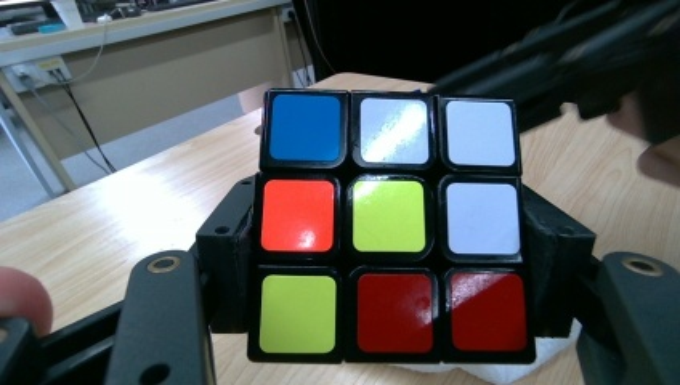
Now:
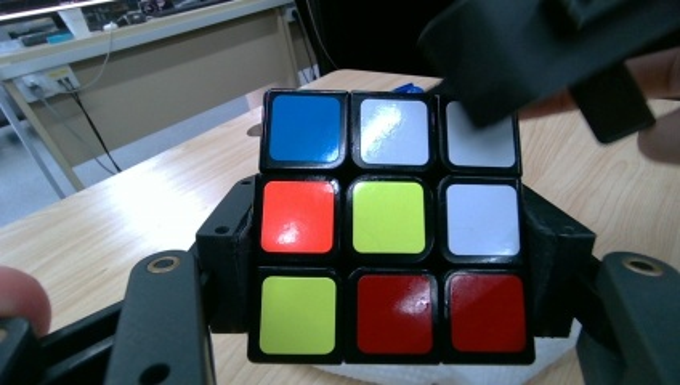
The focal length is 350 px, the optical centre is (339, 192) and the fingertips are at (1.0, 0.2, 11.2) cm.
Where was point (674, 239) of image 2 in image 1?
[665, 241]
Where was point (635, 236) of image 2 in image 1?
[631, 237]
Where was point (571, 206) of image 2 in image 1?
[572, 209]
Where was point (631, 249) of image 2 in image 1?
[629, 249]
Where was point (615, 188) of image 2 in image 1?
[611, 194]
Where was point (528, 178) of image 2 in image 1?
[531, 183]
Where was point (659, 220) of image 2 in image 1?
[652, 224]
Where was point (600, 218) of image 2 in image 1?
[599, 221]
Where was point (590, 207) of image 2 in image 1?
[590, 211]
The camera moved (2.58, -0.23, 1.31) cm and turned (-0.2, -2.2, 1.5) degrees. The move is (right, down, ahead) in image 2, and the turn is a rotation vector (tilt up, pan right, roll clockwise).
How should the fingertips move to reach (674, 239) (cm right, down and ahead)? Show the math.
In image 1: (665, 241)
Lens distortion: small, but the shift is too small to rely on once the turn is undone
Depth ≈ 22.4 cm
Right of the camera ≈ 21.7 cm
Down from the camera ≈ 3.1 cm
Offset = (right, down, depth) - fingertips = (21.7, 3.1, 22.4) - (1.0, 0.2, 11.2) = (20.7, 2.9, 11.2) cm
Would the fingertips close on that exact spot? no
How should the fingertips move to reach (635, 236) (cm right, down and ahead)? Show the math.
In image 1: (631, 237)
Lens distortion: small
Corrected for the turn = (631, 237) rotated by (0.2, 2.2, -1.5) degrees = (656, 229)
Disparity in x = 656 - 635 = 21 px
Pixels from centre = 656 - 339 = 317 px
Depth = (focal length · move right - pixels from centre · move ahead) / disparity = (350 · 2.58 - 317 · 1.31) / 21 = (903 - 415.27) / 21 = 487.73 / 21 = 23.2 cm
Right of the camera ≈ 19.9 cm
Down from the camera ≈ 3.0 cm
Offset = (right, down, depth) - fingertips = (19.9, 3.0, 23.2) - (1.0, 0.2, 11.2) = (18.9, 2.8, 12.0) cm
Would the fingertips close on that exact spot? no
